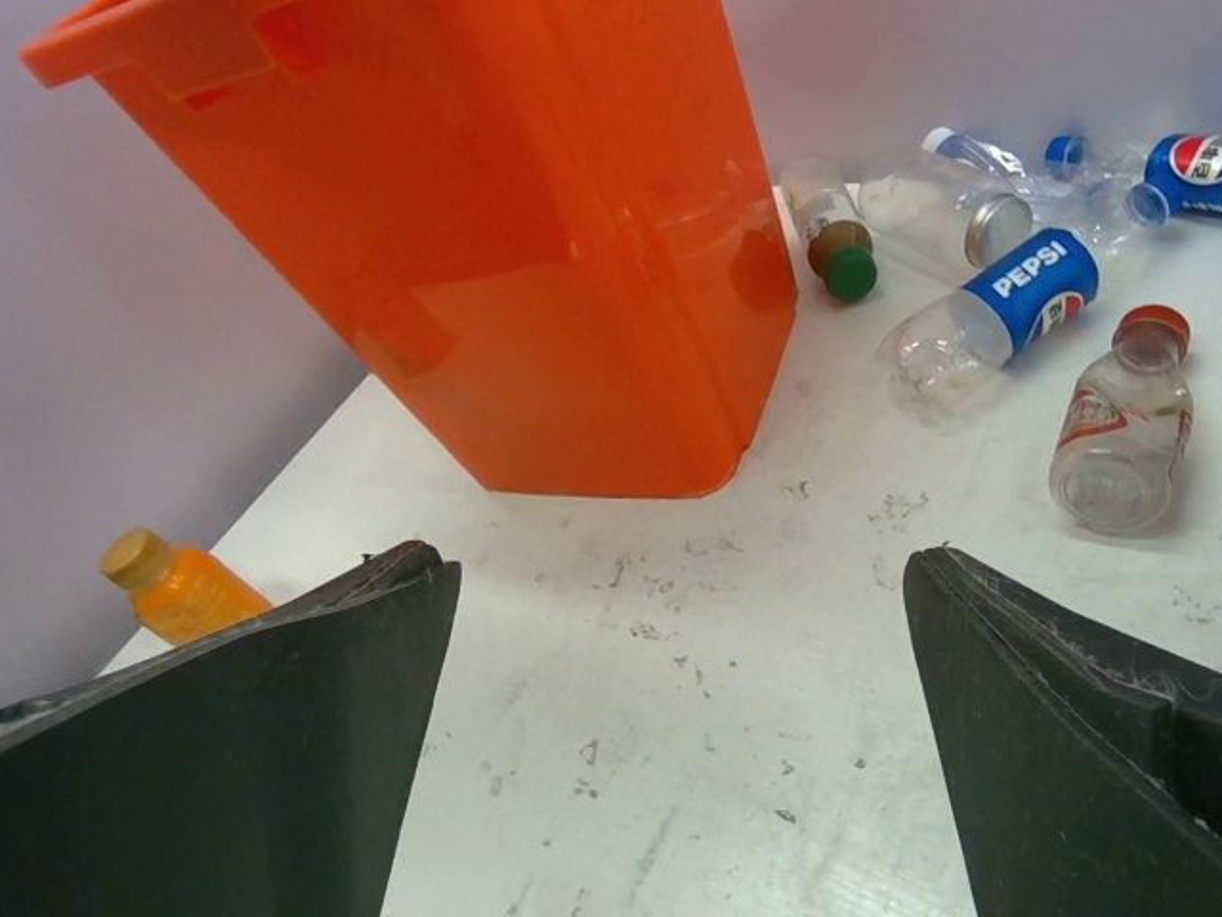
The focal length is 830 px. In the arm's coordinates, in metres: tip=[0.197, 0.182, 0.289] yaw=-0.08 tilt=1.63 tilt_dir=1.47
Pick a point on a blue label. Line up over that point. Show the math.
Blue label: at (1039, 285)
Going straight down, the gripper lands: below the picture
Gap right in the picture: about 0.144 m
Gap up in the picture: about 0.343 m
Picture right, in the arm's axes = (cos(yaw), sin(yaw)) = (cos(-0.08), sin(-0.08)) = (0.997, -0.080)
Picture up, in the arm's axes = (-sin(yaw), cos(yaw)) = (0.080, 0.997)
Move = gap right * picture right + gap up * picture up = 0.144 * (0.997, -0.080) + 0.343 * (0.080, 0.997) = (0.171, 0.330) m
Target = tip + move = (0.197, 0.182) + (0.171, 0.330) = (0.368, 0.512) m
Distance to move = sqrt(0.171^2 + 0.330^2) = 0.372 m
Already lined up (within 0.02 m)? 0.372 >= 0.02, so no
